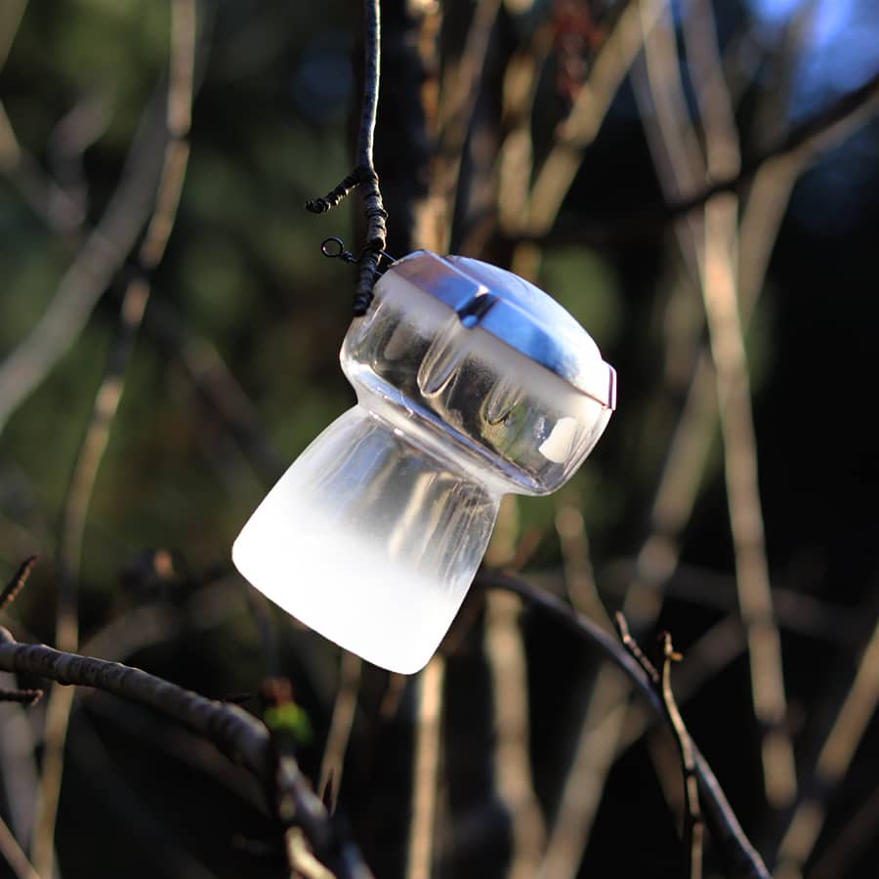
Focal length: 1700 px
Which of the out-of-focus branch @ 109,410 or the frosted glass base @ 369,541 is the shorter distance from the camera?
The frosted glass base is in front.

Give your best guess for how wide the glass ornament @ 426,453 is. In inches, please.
1.5 in or so.

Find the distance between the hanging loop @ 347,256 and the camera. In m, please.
Somewhere near 0.245 m.

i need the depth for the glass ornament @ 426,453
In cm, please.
Approximately 26.8 cm.

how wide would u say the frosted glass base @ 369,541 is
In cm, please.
Looks like 3.4 cm.

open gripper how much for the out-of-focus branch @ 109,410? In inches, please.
Just about 0.2 in.

